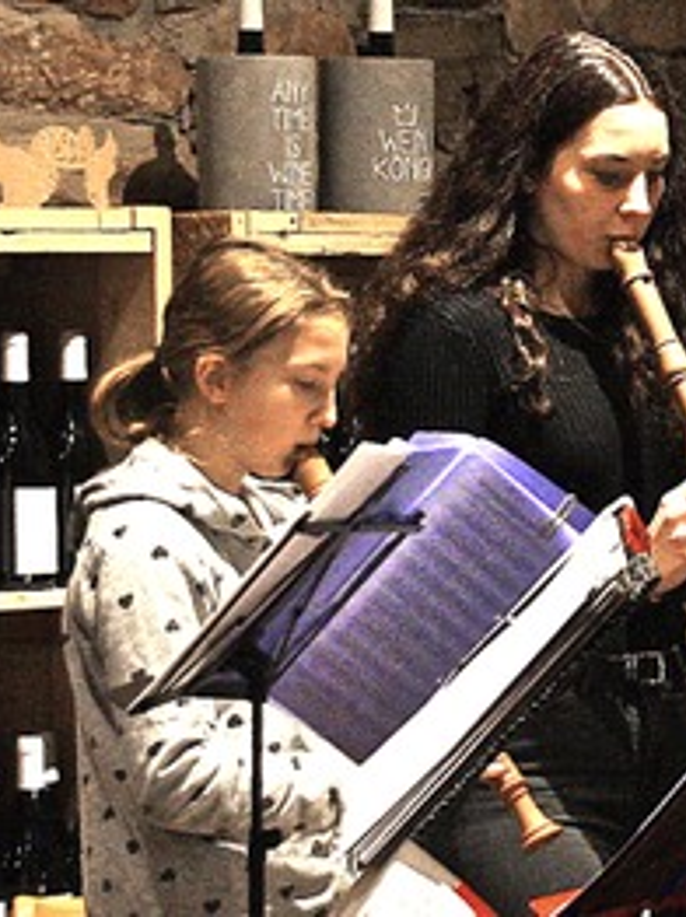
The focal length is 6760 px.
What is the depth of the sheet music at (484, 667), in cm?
555.9
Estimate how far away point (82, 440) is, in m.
8.180
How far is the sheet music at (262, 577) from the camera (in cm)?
509.4
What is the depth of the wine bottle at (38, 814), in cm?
822.7
